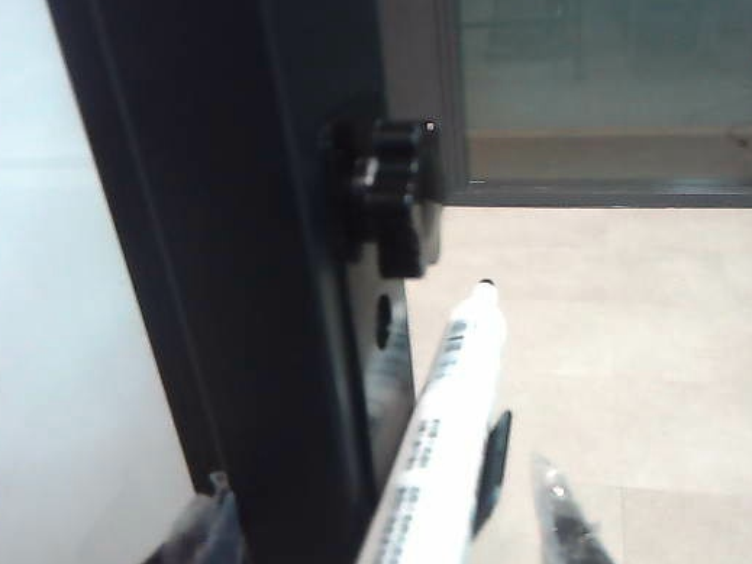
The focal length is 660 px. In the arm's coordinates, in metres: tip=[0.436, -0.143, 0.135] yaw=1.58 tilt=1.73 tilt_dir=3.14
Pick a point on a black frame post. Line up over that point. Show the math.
Black frame post: at (225, 228)
Going straight down, the gripper lands at: (393, 540)
Offset right in the picture ≈ -0.018 m
Offset up in the picture ≈ 0.003 m
Picture right, in the arm's axes = (cos(yaw), sin(yaw)) = (cos(1.58), sin(1.58)) = (-0.009, 1.000)
Picture up, in the arm's axes = (-sin(yaw), cos(yaw)) = (-1.000, -0.009)
Move = offset right × picture right + offset up × picture up = -0.018 × (-0.009, 1.000) + 0.003 × (-1.000, -0.009) = (-0.003, -0.018) m
Target = tip + move = (0.436, -0.143) + (-0.003, -0.018) = (0.433, -0.161) m
Length of the move = √((-0.003)² + (-0.018)²) = 0.018 m
Lined up to begin with (within 0.02 m)? 0.018 < 0.02, so yes
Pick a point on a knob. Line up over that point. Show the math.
Knob: at (389, 190)
Going straight down, the gripper lands at: (393, 540)
Offset right in the picture ≈ 0.002 m
Offset up in the picture ≈ 0.011 m
Picture right, in the arm's axes = (cos(yaw), sin(yaw)) = (cos(1.58), sin(1.58)) = (-0.009, 1.000)
Picture up, in the arm's axes = (-sin(yaw), cos(yaw)) = (-1.000, -0.009)
Move = offset right × picture right + offset up × picture up = 0.002 × (-0.009, 1.000) + 0.011 × (-1.000, -0.009) = (-0.011, 0.002) m
Target = tip + move = (0.436, -0.143) + (-0.011, 0.002) = (0.425, -0.141) m
Length of the move = √((-0.011)² + 0.002²) = 0.011 m
Lined up to begin with (within 0.02 m)? 0.011 < 0.02, so yes
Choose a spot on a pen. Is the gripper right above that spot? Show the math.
Pen: at (438, 454)
Going straight down, the gripper lands at: (393, 540)
Offset right in the picture ≈ 0.006 m
Offset up in the picture ≈ 0.018 m
Picture right, in the arm's axes = (cos(yaw), sin(yaw)) = (cos(1.58), sin(1.58)) = (-0.009, 1.000)
Picture up, in the arm's axes = (-sin(yaw), cos(yaw)) = (-1.000, -0.009)
Move = offset right × picture right + offset up × picture up = 0.006 × (-0.009, 1.000) + 0.018 × (-1.000, -0.009) = (-0.018, 0.006) m
Target = tip + move = (0.436, -0.143) + (-0.018, 0.006) = (0.418, -0.137) m
Length of the move = √((-0.018)² + 0.006²) = 0.019 m
Lined up (within 0.02 m)? 0.019 < 0.02, so yes
